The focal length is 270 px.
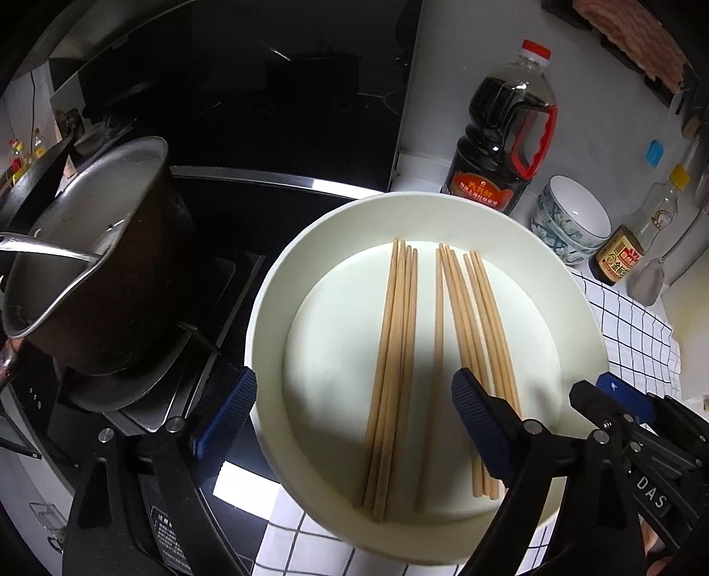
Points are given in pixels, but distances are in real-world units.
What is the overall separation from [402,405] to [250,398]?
0.126 metres

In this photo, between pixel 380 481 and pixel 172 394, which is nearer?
pixel 380 481

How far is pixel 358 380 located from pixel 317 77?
307mm

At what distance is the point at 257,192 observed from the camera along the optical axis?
0.345 m

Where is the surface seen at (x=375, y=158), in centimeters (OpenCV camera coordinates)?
(2.6, -16.9, 30.4)

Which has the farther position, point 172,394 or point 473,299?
point 473,299

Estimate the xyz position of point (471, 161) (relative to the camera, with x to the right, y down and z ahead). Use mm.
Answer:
(130, -150, 256)

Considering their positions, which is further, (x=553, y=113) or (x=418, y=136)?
(x=418, y=136)

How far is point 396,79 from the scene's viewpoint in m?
0.212

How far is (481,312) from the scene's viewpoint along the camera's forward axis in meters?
0.236

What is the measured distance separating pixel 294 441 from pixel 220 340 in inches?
4.60

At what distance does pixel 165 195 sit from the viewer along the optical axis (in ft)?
0.443

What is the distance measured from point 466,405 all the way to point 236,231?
1.000 feet

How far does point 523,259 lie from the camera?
241mm

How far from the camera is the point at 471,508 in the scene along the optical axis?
0.146 m

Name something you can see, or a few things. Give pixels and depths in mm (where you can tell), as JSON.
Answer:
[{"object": "dark metal pot", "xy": [89, 275]}, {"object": "round white plate", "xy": [284, 275], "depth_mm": 187}]

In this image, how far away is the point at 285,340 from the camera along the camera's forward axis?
8.16 inches

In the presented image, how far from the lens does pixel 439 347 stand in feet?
0.709
